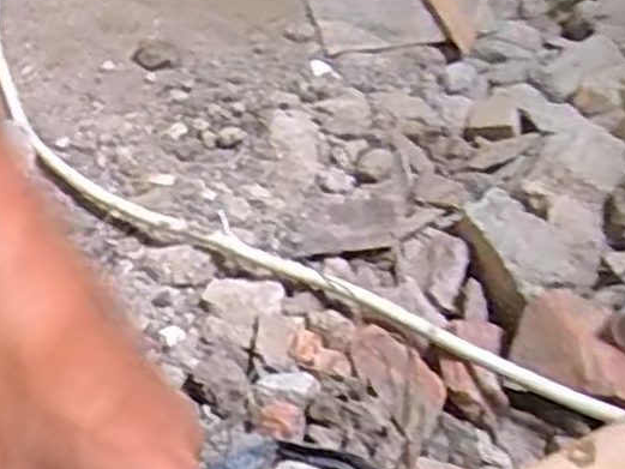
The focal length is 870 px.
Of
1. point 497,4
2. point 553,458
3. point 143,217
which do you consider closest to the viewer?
point 553,458

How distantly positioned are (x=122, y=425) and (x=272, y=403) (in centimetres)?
18.2

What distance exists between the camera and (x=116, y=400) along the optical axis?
0.27m

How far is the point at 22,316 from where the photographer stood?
0.26 m

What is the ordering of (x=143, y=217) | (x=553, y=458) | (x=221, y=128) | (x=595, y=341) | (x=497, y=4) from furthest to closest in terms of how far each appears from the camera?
(x=497, y=4)
(x=221, y=128)
(x=143, y=217)
(x=595, y=341)
(x=553, y=458)

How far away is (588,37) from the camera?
0.65 meters

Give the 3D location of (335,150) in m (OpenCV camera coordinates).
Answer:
(0.016, -0.056, 0.584)

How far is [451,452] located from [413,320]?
71mm

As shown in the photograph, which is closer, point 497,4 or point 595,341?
point 595,341

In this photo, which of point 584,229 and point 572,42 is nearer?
point 584,229

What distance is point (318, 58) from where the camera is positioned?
0.65 metres

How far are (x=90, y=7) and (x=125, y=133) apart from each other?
15.6cm

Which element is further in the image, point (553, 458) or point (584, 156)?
point (584, 156)

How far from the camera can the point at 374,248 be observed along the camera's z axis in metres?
0.52

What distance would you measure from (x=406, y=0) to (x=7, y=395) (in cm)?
51.5

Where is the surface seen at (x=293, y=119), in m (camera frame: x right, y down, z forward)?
(-0.013, -0.079, 0.602)

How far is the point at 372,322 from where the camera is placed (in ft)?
1.54

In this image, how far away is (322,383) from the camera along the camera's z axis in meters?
0.45

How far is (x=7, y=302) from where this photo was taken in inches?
10.15

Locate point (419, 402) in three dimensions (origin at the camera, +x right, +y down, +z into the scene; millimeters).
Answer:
(54, 85, 438)

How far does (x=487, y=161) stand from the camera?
0.56 metres

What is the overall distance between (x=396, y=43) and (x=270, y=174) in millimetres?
163

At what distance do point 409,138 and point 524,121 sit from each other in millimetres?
78
